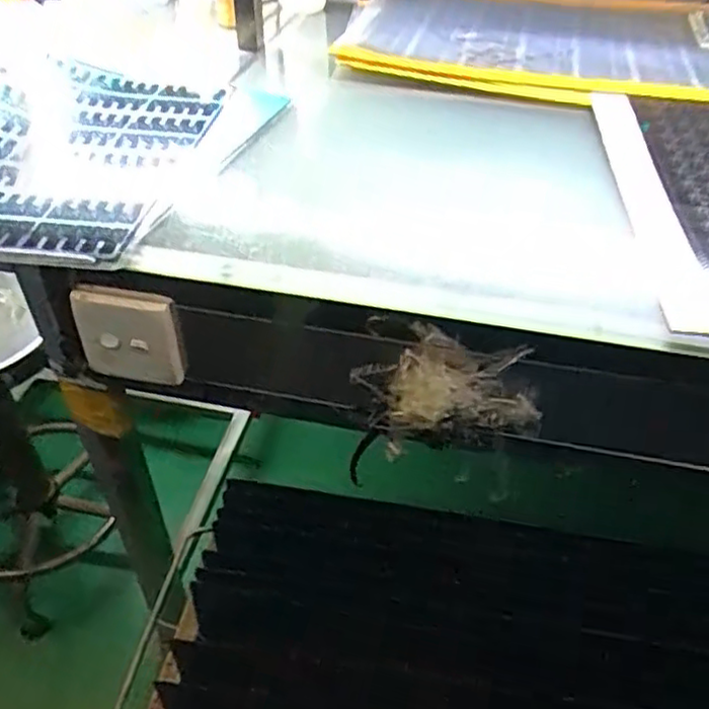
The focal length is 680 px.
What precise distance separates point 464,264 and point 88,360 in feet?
2.060

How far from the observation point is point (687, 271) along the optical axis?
0.862 meters

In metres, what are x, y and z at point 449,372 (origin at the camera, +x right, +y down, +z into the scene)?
(0.076, 0.014, 0.546)

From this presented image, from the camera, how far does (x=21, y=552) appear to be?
49.02 inches

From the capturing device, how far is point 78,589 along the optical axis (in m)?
1.263

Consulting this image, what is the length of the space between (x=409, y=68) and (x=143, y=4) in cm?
66.0

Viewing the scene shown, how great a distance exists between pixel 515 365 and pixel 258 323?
0.700 ft

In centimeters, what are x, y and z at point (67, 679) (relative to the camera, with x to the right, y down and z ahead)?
(-51.9, 58.7, 123.2)

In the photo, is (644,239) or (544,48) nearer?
(644,239)

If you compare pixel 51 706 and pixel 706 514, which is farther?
pixel 51 706

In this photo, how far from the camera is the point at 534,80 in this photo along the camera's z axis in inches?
33.03

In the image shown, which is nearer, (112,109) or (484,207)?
(112,109)

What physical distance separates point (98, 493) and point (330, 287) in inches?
39.02

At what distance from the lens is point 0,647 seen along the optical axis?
4.037 feet

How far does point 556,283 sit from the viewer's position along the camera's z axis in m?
1.000

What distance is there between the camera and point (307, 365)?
594mm

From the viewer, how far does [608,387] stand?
53.1 cm

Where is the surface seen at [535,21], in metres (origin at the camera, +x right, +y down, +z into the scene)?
(0.261, -0.481, 0.985)

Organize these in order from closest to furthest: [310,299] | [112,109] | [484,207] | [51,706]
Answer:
[310,299], [112,109], [484,207], [51,706]

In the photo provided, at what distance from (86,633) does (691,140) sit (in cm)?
124.1

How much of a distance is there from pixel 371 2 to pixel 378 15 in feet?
0.084

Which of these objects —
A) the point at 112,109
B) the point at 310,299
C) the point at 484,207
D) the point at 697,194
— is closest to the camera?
the point at 310,299

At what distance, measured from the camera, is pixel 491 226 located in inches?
38.15
